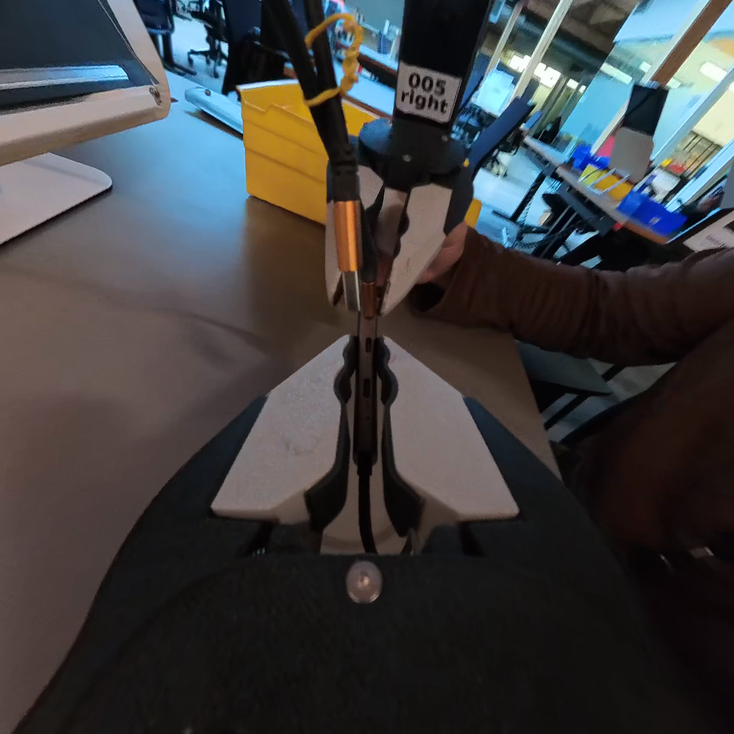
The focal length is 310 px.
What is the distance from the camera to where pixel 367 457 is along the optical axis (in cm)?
11.0

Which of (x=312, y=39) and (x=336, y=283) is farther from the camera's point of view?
(x=336, y=283)

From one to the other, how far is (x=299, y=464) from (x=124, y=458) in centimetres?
14.1

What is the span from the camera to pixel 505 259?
0.35m

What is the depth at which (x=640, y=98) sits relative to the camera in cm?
179.1

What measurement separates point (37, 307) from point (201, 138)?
404 mm

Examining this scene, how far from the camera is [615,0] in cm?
486.5

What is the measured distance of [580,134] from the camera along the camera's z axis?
4904 millimetres

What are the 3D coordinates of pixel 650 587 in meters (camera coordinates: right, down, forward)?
(0.261, 0.204, 0.284)

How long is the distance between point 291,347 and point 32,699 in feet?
0.66

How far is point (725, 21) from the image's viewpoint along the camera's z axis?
11.382 feet

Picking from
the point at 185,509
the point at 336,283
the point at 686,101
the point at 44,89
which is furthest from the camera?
the point at 686,101

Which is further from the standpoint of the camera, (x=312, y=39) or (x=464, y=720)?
(x=312, y=39)

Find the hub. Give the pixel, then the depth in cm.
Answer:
[367, 401], 11.7 cm

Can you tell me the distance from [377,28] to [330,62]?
6260 mm

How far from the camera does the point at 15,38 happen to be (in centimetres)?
17.8

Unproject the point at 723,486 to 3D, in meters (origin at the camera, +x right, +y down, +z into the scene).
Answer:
(0.302, 0.102, 0.261)

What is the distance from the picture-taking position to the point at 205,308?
0.804 feet

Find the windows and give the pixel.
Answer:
[619, 79]

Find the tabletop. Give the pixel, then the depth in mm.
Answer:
(159, 297), 236 mm
